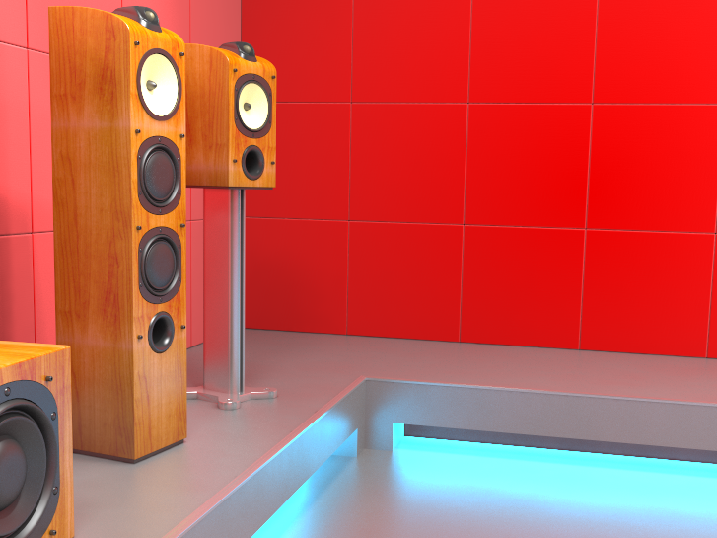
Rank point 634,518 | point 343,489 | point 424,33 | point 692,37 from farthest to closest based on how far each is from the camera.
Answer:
point 424,33
point 692,37
point 343,489
point 634,518

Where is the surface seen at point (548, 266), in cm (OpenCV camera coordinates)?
(79, -1, 358)

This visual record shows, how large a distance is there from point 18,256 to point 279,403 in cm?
84

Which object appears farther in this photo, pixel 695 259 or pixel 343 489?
pixel 695 259

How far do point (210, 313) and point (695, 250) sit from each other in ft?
6.42

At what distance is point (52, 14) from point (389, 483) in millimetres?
1598

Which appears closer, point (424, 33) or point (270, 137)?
point (270, 137)

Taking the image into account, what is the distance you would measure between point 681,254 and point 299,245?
1598 mm

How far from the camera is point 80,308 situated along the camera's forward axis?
6.77 ft

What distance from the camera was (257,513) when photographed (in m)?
2.03

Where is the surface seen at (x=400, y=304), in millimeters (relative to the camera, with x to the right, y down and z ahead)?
(183, 153, 3760)

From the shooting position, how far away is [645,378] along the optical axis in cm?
306

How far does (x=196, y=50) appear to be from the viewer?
2.52 m

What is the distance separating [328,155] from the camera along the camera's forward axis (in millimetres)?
3785

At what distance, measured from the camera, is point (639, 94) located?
3.44 m

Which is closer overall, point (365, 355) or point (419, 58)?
point (365, 355)

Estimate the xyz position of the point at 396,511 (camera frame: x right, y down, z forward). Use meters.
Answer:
(0.11, 0.68, 2.43)

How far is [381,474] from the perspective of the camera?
275 cm

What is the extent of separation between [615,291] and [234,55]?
73.5 inches

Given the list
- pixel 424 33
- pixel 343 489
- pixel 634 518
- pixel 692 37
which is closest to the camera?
pixel 634 518

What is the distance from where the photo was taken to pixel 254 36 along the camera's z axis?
12.5 ft

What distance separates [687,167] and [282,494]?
2.15m

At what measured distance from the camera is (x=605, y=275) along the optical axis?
3532mm
